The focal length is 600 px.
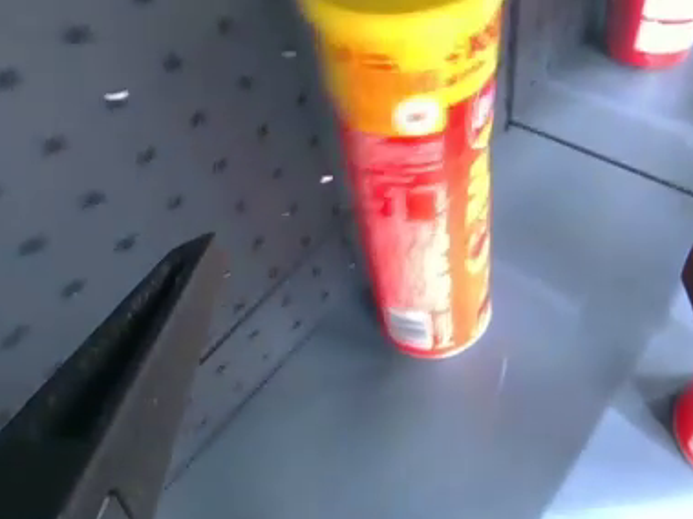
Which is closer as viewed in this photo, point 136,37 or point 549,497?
point 136,37

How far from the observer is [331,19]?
7.62 inches

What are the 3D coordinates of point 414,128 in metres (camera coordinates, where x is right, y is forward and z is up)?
(0.025, 0.214, 0.046)

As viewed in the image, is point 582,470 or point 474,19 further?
point 582,470

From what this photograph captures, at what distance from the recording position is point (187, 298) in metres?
0.107

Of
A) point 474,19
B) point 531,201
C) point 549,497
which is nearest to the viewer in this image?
point 474,19

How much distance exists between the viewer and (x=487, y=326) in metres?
0.342

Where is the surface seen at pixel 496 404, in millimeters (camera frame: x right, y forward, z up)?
(80, 312, -77)

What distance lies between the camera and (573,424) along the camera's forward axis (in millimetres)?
297

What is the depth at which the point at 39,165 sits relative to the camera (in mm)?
202

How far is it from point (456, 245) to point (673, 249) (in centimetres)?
17.8

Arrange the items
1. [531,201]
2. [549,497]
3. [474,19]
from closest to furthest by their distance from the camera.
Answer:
[474,19], [549,497], [531,201]

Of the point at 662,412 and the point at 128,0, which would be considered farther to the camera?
the point at 662,412

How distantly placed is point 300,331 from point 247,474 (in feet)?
0.273

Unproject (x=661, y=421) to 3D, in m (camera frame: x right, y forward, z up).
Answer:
(0.161, 0.291, -0.083)

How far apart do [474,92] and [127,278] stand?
15.0 centimetres

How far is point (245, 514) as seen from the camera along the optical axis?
11.79 inches

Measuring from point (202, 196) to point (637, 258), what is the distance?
258 mm

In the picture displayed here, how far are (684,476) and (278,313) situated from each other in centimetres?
22.0

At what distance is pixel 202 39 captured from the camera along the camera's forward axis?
8.89 inches

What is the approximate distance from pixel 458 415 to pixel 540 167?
0.198 metres

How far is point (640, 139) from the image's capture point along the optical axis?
421 millimetres

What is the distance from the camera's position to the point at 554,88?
1.545ft
